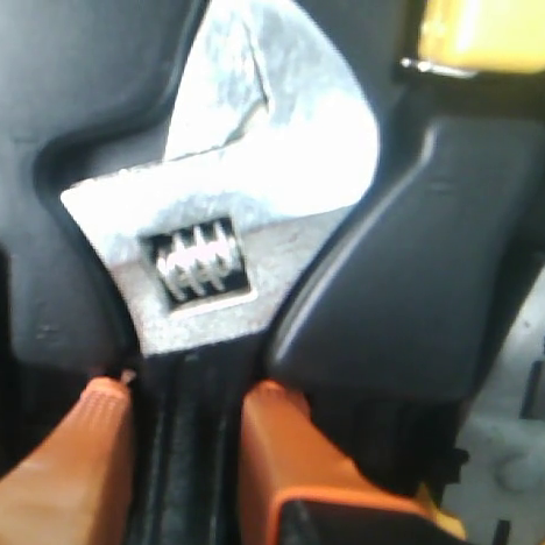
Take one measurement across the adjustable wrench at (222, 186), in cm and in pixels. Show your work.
Physical size ≈ 5.3 cm
Edges: (128, 307), (332, 45)
Apparent size = √((332 - 128)² + (307 - 45)²) = 332 px
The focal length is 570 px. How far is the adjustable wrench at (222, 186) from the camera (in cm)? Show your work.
Distance from the camera = focal length · physical size / apparent size = 570 · 5.3 / 332 = 9.1 cm
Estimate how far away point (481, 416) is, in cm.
10.8
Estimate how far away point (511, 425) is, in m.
0.107
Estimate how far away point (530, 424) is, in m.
0.107
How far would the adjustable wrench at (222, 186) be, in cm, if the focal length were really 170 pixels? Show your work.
Distance from the camera = focal length · physical size / apparent size = 170 · 5.3 / 332 = 2.7 cm
